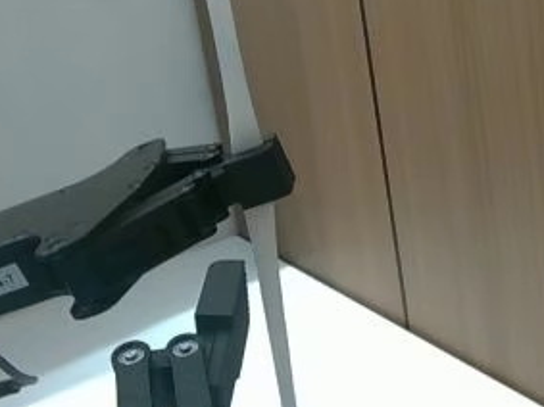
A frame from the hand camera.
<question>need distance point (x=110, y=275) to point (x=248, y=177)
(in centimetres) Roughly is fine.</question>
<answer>5 cm.</answer>
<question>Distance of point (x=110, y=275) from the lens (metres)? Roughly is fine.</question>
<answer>0.25 m.</answer>
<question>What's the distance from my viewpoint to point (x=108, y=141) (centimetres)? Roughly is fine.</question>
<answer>93 cm.</answer>
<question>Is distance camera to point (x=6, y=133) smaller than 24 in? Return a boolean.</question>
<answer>False</answer>
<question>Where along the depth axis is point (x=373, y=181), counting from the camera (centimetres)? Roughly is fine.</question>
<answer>69 cm.</answer>
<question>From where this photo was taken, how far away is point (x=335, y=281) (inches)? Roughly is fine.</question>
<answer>33 in.</answer>
